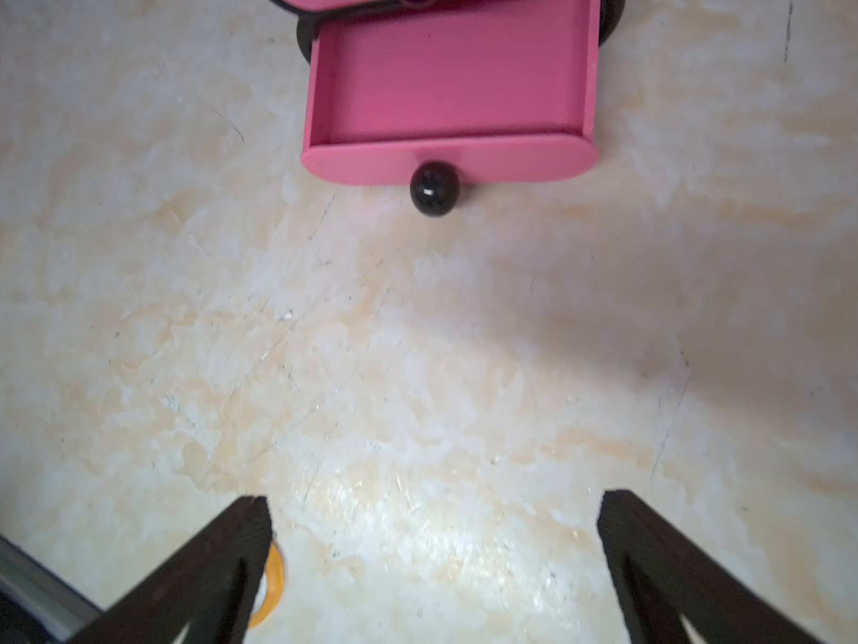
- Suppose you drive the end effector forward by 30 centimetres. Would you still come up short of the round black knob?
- No
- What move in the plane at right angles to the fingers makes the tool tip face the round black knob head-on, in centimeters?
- Right: 0.3 centimetres and up: 6.0 centimetres
